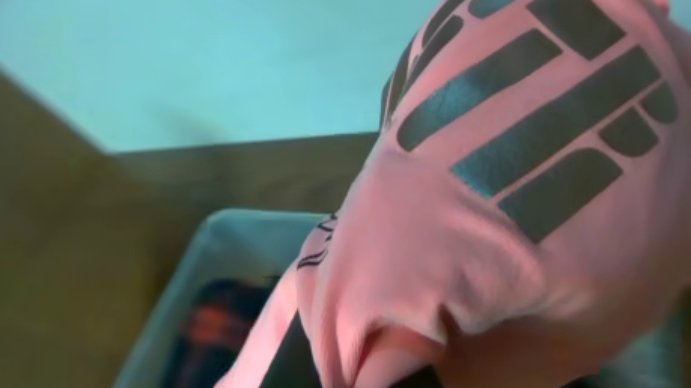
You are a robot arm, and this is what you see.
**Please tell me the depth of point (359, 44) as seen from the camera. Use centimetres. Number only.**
52.8

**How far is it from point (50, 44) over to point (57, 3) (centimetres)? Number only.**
12.5

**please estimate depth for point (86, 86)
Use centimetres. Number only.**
82.9

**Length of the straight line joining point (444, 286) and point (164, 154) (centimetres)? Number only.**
90.8

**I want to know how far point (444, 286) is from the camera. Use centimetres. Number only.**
8.0

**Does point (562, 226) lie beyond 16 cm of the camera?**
no

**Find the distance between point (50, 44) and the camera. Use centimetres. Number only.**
75.8

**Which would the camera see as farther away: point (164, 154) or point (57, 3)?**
point (164, 154)

